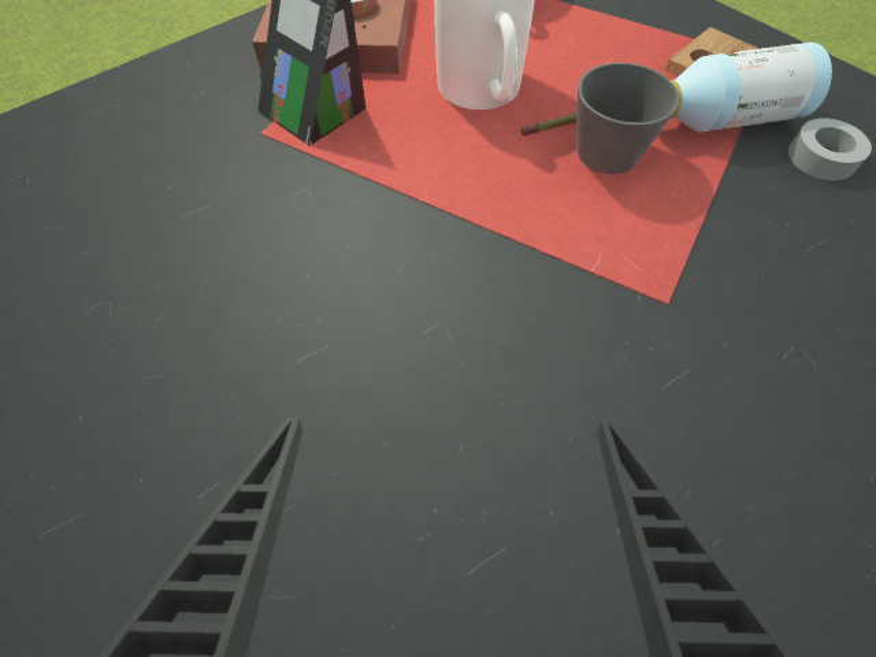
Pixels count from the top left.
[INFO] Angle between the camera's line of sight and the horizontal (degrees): 59
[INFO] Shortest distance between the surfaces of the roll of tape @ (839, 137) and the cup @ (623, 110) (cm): 12.3
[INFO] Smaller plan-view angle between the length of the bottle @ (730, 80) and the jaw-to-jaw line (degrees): 12
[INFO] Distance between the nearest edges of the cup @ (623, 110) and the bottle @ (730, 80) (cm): 0.9
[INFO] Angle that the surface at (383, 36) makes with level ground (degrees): 0
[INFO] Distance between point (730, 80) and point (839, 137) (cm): 11.8
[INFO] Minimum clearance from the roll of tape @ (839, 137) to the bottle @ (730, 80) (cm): 0.7
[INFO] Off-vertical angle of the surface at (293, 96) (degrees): 29
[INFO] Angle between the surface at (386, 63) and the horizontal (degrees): 90
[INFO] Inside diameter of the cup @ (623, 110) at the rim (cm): 7.2
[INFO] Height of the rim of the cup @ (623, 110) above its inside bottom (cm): 5.0
